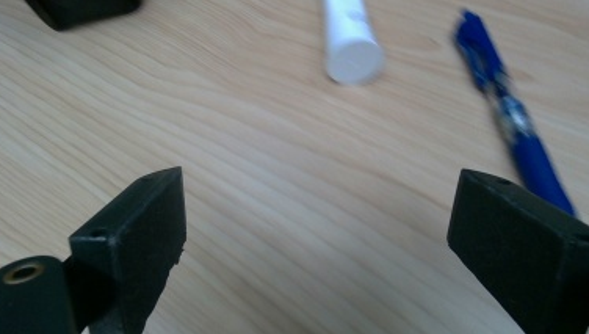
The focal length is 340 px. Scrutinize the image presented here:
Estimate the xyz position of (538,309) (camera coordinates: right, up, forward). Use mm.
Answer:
(48, -28, 68)

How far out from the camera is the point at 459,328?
0.376ft

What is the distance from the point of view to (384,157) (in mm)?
153

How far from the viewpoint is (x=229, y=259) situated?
5.00 inches

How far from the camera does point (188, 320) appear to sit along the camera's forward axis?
0.377 feet

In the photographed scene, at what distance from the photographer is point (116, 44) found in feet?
0.645

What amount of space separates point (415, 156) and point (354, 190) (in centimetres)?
3.4

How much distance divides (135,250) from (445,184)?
4.88 inches

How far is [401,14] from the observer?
211 millimetres

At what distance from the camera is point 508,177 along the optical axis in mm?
147

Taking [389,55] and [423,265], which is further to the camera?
[389,55]

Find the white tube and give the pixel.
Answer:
(351, 32)

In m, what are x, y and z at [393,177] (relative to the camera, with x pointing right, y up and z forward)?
(0.042, -0.005, 0.147)

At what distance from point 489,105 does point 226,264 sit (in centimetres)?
14.4

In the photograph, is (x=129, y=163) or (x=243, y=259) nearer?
(x=243, y=259)

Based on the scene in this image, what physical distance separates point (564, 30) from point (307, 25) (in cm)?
14.8

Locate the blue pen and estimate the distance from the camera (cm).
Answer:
(509, 113), 15.4 cm

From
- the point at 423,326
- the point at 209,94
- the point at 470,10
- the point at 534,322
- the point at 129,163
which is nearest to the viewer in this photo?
the point at 534,322

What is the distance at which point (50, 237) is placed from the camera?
0.131 m
